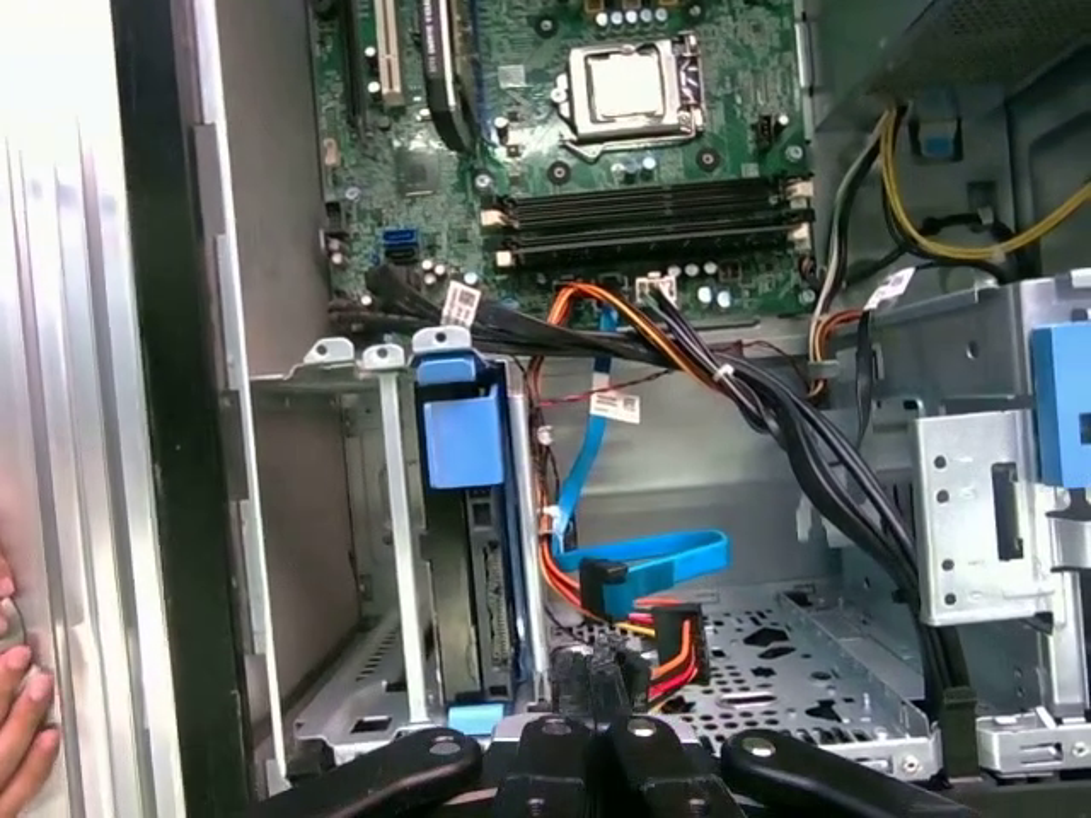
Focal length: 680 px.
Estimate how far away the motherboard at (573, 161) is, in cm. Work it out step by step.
Physical size ~ 24.2 cm
Endpoints: (321, 161), (807, 161)
Size in the image = 807 - 321 = 486 px
Depth = focal length * physical size / size in the image = 680 * 24.2 / 486 = 33.9 cm
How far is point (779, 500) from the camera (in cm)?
35.7
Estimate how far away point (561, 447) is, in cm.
34.5
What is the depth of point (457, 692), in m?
0.21
